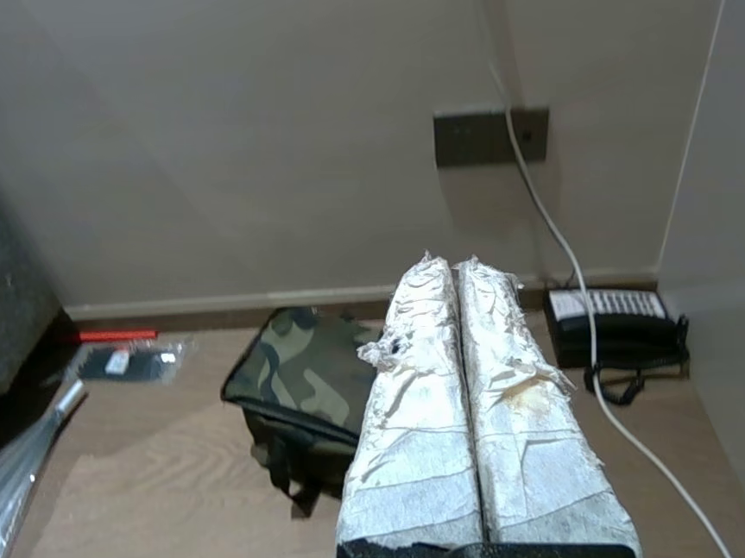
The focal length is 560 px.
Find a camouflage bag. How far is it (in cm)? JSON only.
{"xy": [298, 382], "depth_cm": 78.7}
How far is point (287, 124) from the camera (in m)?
0.85
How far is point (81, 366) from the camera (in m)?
1.08
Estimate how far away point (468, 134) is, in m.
0.86
